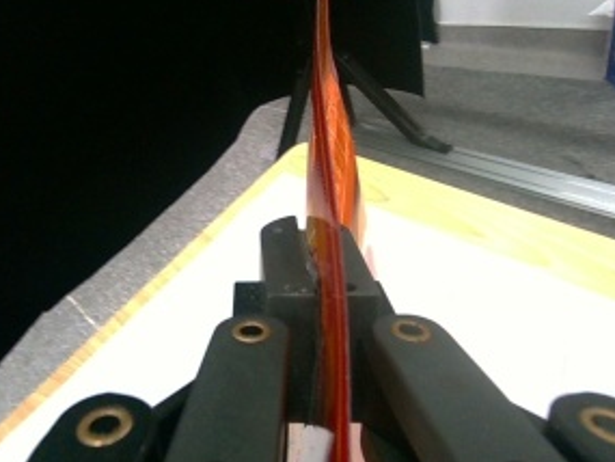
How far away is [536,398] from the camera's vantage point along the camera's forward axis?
0.286 metres

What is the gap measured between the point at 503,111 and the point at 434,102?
0.214 metres

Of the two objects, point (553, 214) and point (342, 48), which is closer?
point (553, 214)

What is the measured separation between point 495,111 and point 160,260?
3.532 feet

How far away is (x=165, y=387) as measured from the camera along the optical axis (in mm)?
359

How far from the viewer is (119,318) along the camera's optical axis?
1.403 ft

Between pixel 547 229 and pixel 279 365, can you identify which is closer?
pixel 279 365

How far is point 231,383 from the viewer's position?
0.197 ft

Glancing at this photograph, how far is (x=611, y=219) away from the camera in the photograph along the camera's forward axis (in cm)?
110.6

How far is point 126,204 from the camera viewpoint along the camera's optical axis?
1281 mm

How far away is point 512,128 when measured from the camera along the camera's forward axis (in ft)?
4.517

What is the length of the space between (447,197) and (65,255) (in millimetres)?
1078

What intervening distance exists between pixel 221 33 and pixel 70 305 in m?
0.905

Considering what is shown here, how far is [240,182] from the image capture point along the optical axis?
145.4 cm

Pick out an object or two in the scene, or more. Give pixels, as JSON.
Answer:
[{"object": "thin red pouch", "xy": [333, 132]}]

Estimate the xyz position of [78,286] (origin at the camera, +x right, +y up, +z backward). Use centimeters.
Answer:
(-68.7, -16.6, -134.6)

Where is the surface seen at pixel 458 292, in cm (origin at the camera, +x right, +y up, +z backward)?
(10.5, -4.3, -34.3)
